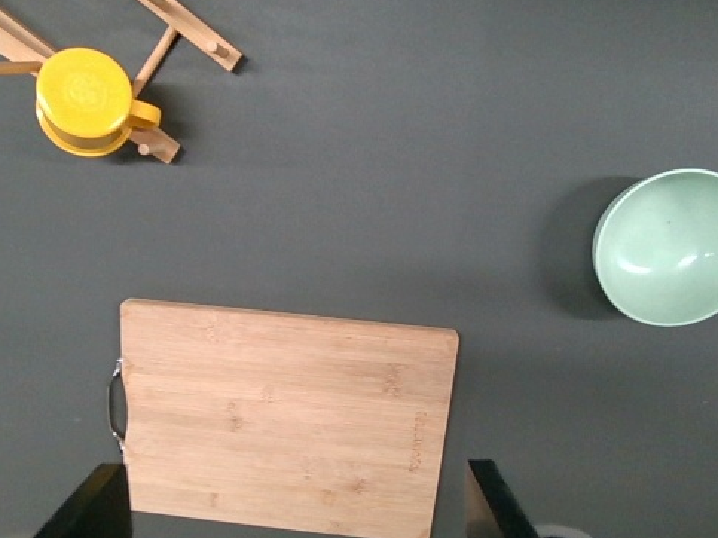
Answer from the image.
camera-to-pixel column 21, row 110 distance: 52.5 cm
the wooden cutting board at column 287, row 415 distance to camera: 57.3 cm
proximity winner the yellow cup at column 88, row 100 vs the pale-green bowl at column 678, row 244: The yellow cup
pixel column 103, row 520 camera range: 13.0 cm
range to the wooden peg rack at column 162, row 8: 46.2 cm
the wooden peg rack at column 162, row 8 ↔ pixel column 321, row 526 distance: 51.9 cm
pixel column 369, row 202 camera range: 53.7 cm
